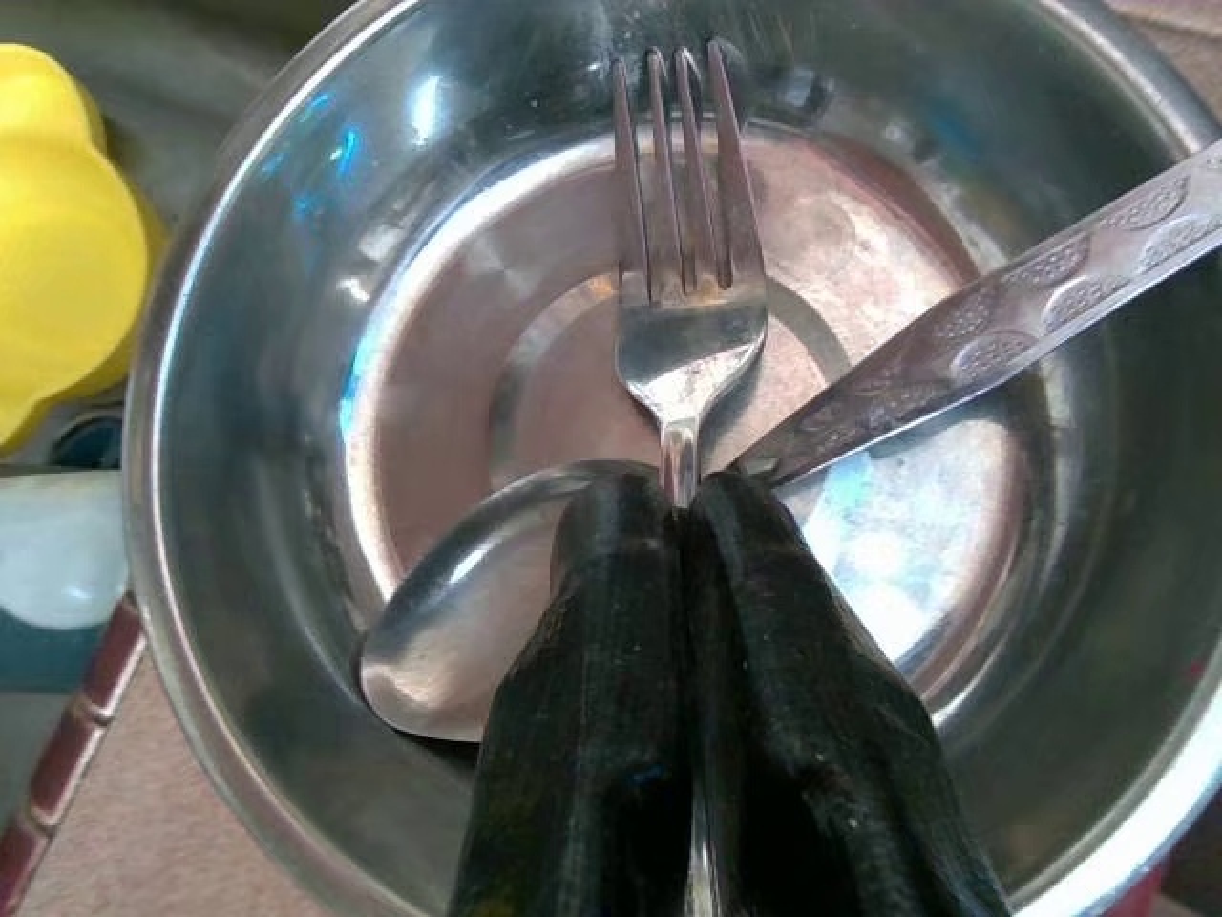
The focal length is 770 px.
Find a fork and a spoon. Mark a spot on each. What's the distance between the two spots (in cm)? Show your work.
Fork: pixel (682, 287), depth ≈ 13.5 cm
Spoon: pixel (449, 640), depth ≈ 12.2 cm
Gap across the image ≈ 7.0 cm
Depth gap = 13.5 − 12.2 = 1.3 cm
Straight-line distance = √(gap across the image² + depth gap²) = √(7.0² + 1.3²) = 7.1 cm
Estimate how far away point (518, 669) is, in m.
0.068
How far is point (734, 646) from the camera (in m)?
0.067
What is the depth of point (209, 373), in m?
0.121
